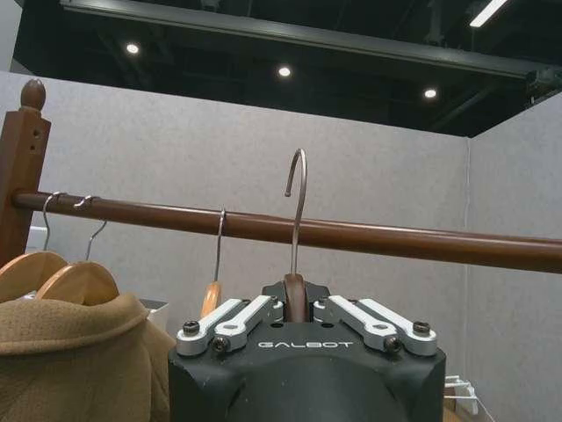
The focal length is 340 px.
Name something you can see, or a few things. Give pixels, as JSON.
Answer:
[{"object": "metal hook", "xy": [301, 200]}]

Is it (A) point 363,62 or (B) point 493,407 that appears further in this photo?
(A) point 363,62

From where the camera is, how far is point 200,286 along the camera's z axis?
186.2 cm

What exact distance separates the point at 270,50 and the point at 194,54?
1.914 meters

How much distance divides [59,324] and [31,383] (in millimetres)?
53

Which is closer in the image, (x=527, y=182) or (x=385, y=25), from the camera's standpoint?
(x=527, y=182)

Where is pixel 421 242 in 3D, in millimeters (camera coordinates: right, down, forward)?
(113, 22, 271)

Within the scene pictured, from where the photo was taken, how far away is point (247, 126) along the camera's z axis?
1.966 m

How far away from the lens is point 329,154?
1.974 meters

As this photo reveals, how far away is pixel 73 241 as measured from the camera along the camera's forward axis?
1.757m

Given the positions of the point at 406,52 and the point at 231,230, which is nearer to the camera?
the point at 231,230

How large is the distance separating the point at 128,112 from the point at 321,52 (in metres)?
2.474

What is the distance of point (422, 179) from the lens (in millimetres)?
2006

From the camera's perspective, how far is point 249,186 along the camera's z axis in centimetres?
193.6

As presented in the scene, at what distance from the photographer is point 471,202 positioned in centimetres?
200.1

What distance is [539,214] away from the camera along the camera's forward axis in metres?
1.503

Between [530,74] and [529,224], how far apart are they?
283.7 cm

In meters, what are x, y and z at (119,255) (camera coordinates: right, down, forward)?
(-0.856, 0.225, 1.857)
